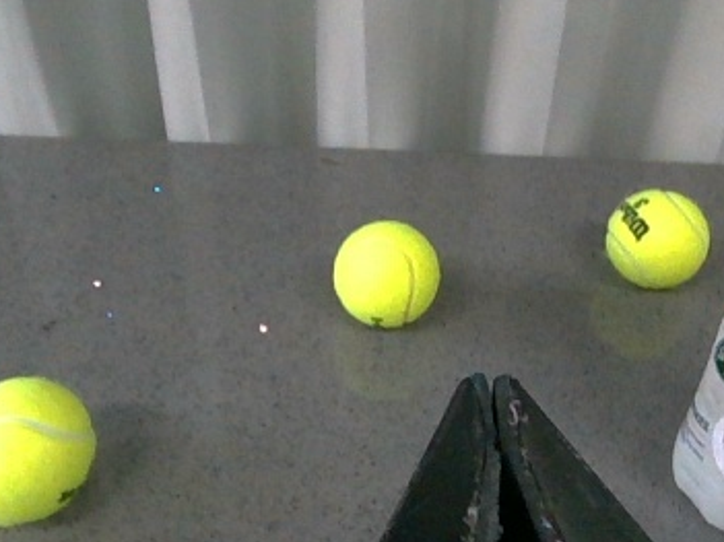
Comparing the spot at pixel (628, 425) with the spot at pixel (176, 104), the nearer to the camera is the spot at pixel (628, 425).
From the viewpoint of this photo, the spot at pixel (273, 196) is 66.2 centimeters away.
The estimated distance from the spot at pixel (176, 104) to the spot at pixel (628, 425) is 46.7 centimeters.
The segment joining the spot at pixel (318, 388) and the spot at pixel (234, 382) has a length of 4.9 centimeters.
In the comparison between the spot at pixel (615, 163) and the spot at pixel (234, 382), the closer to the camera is the spot at pixel (234, 382).
